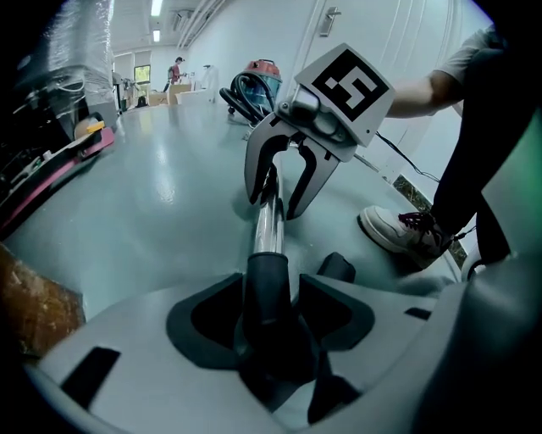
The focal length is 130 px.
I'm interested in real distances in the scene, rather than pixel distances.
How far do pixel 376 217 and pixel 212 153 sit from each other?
16.76 inches

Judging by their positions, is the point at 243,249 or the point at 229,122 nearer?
the point at 243,249

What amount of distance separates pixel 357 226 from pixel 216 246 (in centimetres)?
28.4

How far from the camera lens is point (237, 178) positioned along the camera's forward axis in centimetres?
25.8

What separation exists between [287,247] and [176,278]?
0.15 meters

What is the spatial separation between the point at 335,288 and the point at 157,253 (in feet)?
0.61

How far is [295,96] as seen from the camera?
9.1 cm

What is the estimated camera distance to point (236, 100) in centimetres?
48.3

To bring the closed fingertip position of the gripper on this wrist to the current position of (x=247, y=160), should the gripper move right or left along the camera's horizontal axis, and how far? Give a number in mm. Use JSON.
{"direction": "left", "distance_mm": 36}

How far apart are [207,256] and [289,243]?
113mm

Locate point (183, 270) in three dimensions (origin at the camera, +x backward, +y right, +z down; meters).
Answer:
(-0.122, -0.099, 0.065)

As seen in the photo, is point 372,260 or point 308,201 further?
point 372,260

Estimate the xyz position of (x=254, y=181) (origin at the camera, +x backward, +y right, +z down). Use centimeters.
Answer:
(-15.5, -2.0, -4.0)

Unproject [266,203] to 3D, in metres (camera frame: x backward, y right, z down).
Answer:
(-0.157, -0.005, -0.014)

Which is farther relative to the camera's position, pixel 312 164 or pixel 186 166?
pixel 186 166

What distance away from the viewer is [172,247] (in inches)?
5.27

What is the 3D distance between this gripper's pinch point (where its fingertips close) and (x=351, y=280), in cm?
10.0

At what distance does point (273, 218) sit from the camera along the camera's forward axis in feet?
0.43

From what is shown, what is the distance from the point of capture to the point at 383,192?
18.67 inches

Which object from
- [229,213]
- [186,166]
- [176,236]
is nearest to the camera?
[176,236]

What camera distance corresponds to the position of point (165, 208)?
16.6 cm

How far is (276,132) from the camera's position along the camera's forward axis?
0.427 feet

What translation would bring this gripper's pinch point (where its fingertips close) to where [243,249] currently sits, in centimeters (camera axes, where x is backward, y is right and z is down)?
(-5.0, -4.3, -0.7)

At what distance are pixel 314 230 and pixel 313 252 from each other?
0.04 m

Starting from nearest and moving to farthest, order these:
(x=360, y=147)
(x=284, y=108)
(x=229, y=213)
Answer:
1. (x=284, y=108)
2. (x=229, y=213)
3. (x=360, y=147)

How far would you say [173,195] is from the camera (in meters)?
0.19

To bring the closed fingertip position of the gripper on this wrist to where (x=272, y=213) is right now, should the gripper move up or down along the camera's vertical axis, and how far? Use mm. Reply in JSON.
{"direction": "up", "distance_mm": 54}
